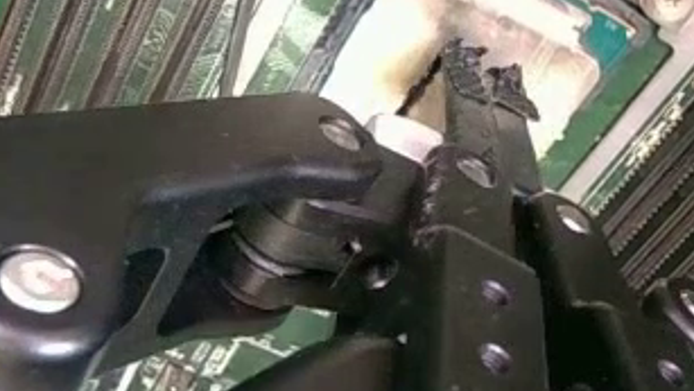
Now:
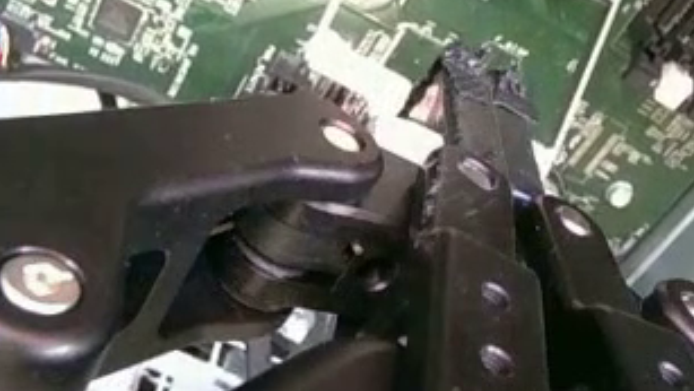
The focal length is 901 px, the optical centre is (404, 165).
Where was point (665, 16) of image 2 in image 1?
hidden
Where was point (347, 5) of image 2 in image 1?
hidden
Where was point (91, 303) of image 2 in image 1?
on the gripper
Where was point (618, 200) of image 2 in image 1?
out of view
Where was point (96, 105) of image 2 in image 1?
out of view
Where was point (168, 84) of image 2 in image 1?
out of view
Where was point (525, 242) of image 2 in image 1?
on the gripper
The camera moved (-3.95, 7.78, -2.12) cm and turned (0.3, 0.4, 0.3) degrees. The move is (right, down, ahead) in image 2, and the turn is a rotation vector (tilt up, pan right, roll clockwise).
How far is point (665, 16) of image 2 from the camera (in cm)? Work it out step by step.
In image 1: hidden, so can't triangulate
Depth ~ 22.6 cm
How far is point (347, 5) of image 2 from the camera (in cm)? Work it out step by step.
In image 1: hidden, so can't triangulate
Depth ~ 23.1 cm
